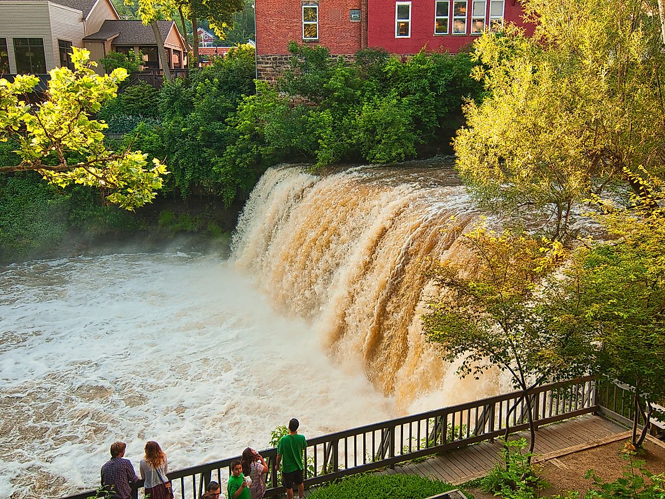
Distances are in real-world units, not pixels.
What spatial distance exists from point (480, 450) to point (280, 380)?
5463 millimetres

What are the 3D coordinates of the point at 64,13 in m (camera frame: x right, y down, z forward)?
(-14.74, -12.94, 33.10)

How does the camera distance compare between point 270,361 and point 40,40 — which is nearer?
point 270,361

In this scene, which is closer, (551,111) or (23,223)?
(551,111)

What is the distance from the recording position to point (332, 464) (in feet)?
26.6

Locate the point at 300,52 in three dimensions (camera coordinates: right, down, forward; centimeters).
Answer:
(-134, -823, 2489)

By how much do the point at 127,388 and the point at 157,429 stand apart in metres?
2.04

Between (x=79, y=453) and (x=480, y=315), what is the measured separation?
7.64m

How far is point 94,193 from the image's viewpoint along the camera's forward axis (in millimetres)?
24762

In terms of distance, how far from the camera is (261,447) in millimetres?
10604

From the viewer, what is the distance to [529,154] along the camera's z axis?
10.8 meters

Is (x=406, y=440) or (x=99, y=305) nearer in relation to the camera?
(x=406, y=440)

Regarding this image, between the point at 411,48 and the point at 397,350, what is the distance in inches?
705

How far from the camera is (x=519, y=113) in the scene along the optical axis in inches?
429

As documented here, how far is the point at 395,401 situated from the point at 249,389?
3.28m

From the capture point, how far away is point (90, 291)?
19469 millimetres

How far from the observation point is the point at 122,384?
517 inches

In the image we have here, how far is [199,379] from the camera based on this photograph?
13.2 metres

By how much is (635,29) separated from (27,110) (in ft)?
34.6

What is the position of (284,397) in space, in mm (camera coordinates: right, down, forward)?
(-970, 3024, 12189)

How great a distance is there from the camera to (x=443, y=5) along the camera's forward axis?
82.9 feet

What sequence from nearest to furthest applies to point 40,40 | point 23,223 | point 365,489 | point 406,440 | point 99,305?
point 365,489 < point 406,440 < point 99,305 < point 23,223 < point 40,40

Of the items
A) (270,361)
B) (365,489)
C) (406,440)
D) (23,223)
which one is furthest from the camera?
(23,223)
